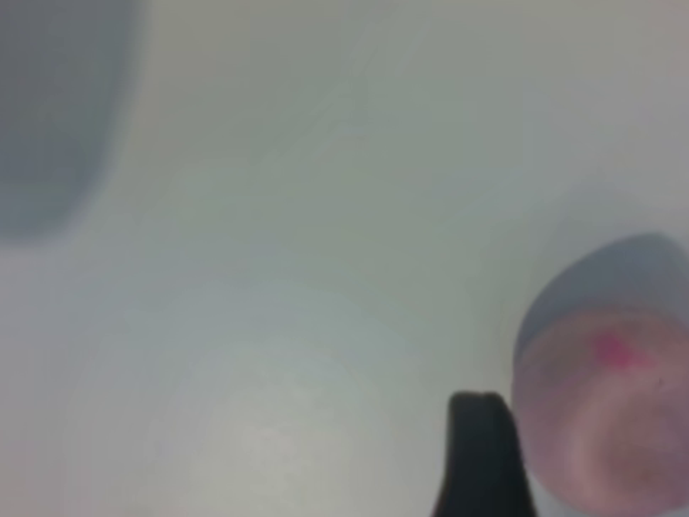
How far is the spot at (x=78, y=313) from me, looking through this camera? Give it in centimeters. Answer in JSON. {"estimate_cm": 28.2}
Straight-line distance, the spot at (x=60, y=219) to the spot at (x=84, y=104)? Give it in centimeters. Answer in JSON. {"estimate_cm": 4.4}
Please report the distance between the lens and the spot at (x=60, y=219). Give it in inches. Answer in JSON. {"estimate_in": 10.8}
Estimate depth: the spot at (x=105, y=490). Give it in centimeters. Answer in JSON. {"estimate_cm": 29.5}
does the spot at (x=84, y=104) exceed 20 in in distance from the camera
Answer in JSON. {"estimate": false}
